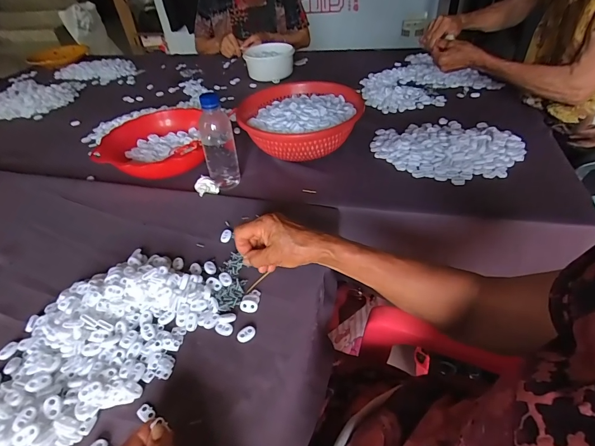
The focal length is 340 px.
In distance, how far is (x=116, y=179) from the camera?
0.727 metres

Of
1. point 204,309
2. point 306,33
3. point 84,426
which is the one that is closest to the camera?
point 84,426

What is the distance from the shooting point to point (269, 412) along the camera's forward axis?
13.75 inches

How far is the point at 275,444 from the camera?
33.5 cm

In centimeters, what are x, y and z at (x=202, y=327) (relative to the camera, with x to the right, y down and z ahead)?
(-11.7, 12.8, 42.4)

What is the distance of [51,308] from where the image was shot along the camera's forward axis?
0.451m

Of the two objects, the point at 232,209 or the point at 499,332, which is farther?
the point at 232,209

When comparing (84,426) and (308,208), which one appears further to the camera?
(308,208)

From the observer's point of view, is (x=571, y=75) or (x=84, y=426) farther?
(x=571, y=75)

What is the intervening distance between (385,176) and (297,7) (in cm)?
104.8

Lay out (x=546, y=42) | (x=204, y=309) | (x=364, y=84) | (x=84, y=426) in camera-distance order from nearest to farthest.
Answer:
(x=84, y=426) < (x=204, y=309) < (x=546, y=42) < (x=364, y=84)

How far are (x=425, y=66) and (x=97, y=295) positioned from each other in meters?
1.046

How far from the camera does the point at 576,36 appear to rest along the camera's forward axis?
0.663 metres

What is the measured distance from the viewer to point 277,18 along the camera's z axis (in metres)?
1.375

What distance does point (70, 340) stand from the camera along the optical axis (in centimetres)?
40.3

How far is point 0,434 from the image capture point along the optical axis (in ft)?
1.064

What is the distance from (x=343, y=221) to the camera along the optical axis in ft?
2.030

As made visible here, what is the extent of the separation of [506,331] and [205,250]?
0.404m

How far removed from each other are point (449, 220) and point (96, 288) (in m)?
0.535

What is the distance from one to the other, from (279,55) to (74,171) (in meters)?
0.716

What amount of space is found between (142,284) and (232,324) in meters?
0.136

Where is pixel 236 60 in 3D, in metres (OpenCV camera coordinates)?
(-0.229, -0.614, 1.302)

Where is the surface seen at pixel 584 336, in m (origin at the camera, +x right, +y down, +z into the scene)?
(0.196, 0.077, 0.235)
